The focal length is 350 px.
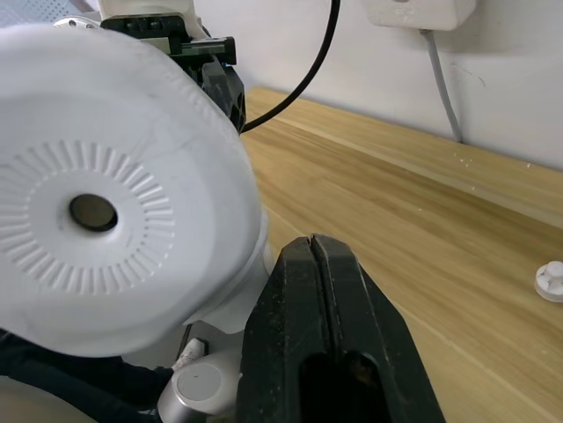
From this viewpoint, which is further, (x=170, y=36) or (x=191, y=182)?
(x=170, y=36)

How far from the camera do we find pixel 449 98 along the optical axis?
1.305 ft

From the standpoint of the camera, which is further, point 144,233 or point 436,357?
point 436,357

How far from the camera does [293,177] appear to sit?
1.673 feet

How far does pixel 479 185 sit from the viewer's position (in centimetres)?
35.7

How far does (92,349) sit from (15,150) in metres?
0.04

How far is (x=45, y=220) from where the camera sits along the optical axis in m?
0.07

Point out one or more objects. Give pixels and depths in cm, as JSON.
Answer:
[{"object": "small white cap", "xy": [551, 280], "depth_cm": 27.4}, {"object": "heater", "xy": [115, 212], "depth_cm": 6.4}]

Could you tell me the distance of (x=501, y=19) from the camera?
27.3 centimetres

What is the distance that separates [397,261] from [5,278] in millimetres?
343

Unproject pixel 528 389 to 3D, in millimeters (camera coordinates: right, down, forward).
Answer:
(185, 134, 254)

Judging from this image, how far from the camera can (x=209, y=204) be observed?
65 mm

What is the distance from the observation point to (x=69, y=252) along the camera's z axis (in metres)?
0.07

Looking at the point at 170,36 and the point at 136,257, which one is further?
the point at 170,36

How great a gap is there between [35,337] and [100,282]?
1.8 centimetres

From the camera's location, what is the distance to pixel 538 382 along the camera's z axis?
9.95 inches

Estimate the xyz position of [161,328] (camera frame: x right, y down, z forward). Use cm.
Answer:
(-2.7, 2.6, 7.6)

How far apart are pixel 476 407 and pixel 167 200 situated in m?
0.31
